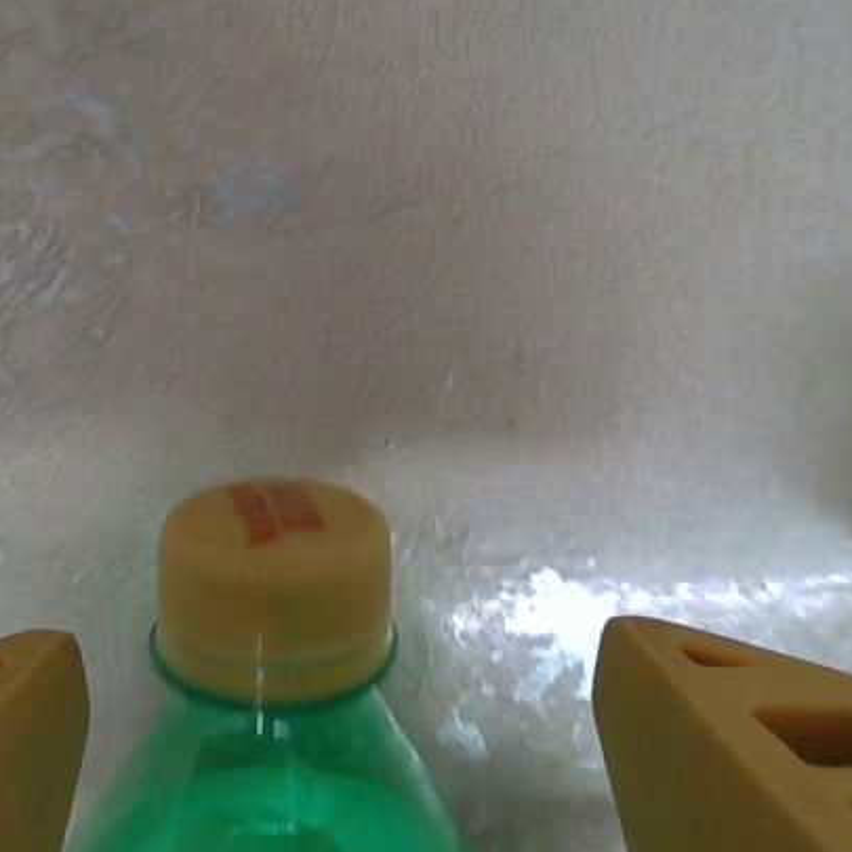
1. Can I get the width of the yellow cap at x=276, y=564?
2.8 centimeters.
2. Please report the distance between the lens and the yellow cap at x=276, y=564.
9.4 centimeters.
